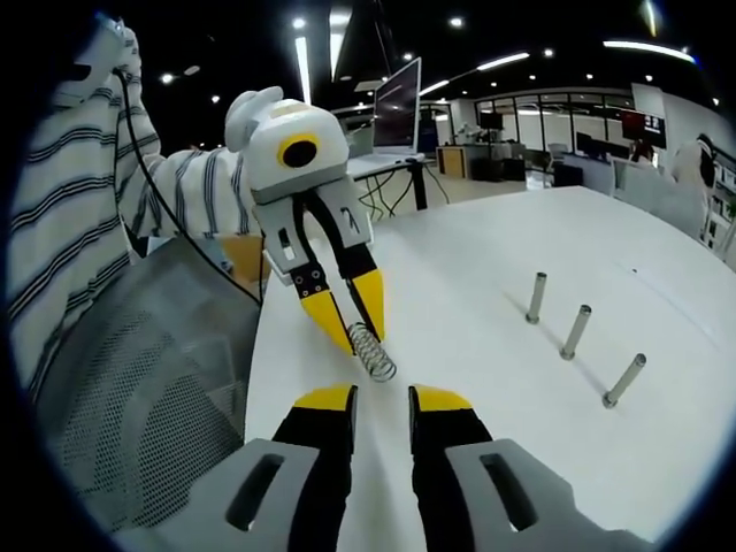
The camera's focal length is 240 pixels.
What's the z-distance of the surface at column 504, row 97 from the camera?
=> In camera coordinates, the surface at column 504, row 97 has a depth of 164.2 in.
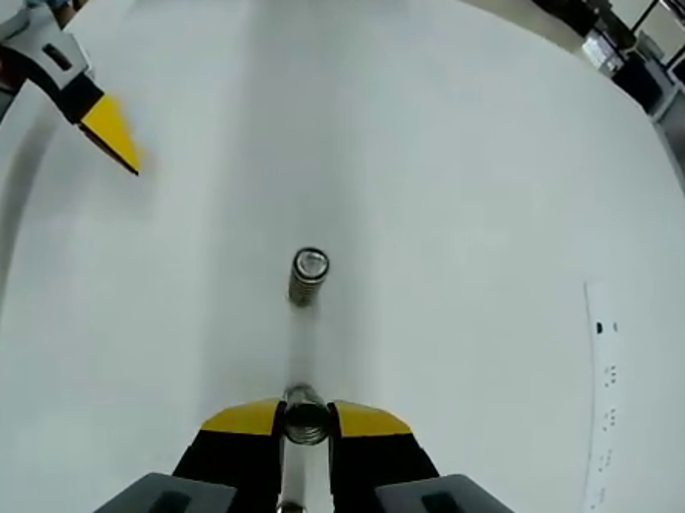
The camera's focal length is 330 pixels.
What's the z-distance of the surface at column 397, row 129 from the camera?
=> In camera coordinates, the surface at column 397, row 129 has a depth of 9.3 in.
